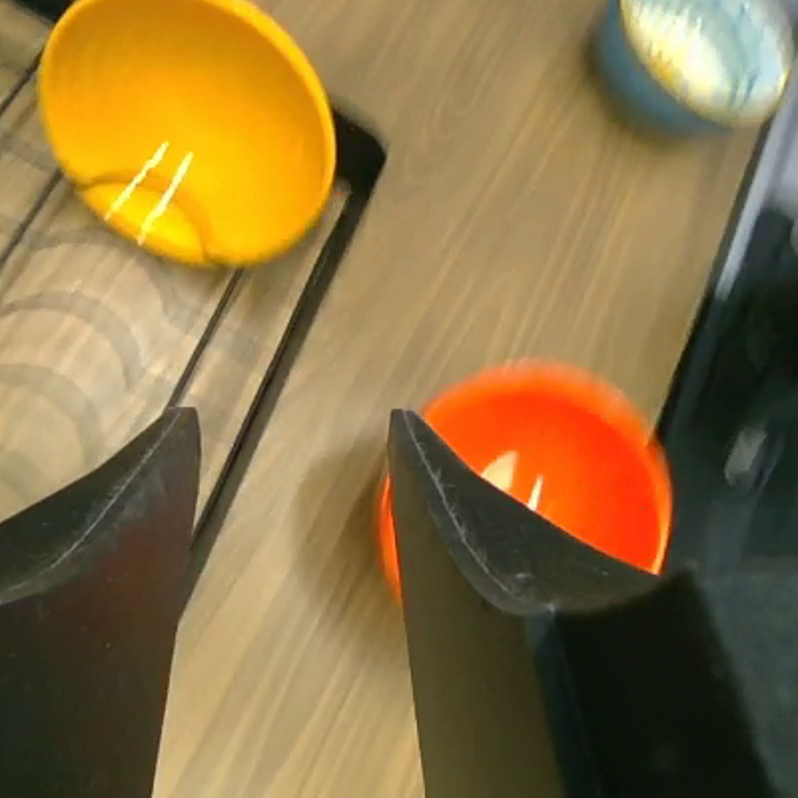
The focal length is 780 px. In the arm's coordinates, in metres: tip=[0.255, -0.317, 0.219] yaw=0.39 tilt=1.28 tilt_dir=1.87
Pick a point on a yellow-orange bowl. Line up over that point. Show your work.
Yellow-orange bowl: pixel (186, 110)
Spot straight below the gripper: (173, 547)
Error right in the image ≈ -0.015 m
Error up in the image ≈ 0.168 m
Image right, in the arm's axes = (cos(yaw), sin(yaw)) = (cos(0.39), sin(0.39)) = (0.925, 0.380)
Image up, in the arm's axes = (-sin(yaw), cos(yaw)) = (-0.380, 0.925)
Move = error right · image right + error up · image up = -0.015 · (0.925, 0.380) + 0.168 · (-0.380, 0.925) = (-0.078, 0.150) m
Target = tip + move = (0.255, -0.317) + (-0.078, 0.150) = (0.177, -0.167) m
Distance to move = √((-0.078)² + 0.150²) = 0.169 m
Lined up already (within 0.02 m)? 0.169 ≥ 0.02, so no
